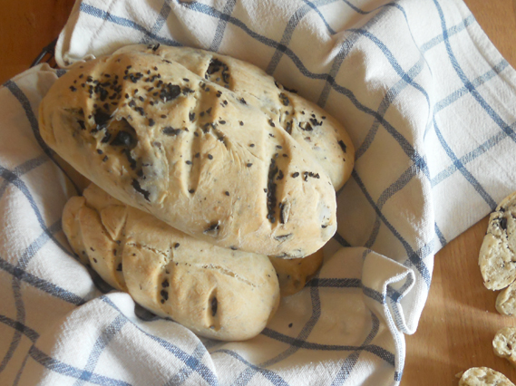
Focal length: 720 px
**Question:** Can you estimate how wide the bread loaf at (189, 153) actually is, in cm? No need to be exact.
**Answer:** 10 cm

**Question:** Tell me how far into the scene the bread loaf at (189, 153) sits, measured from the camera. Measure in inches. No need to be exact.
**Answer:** 19 in

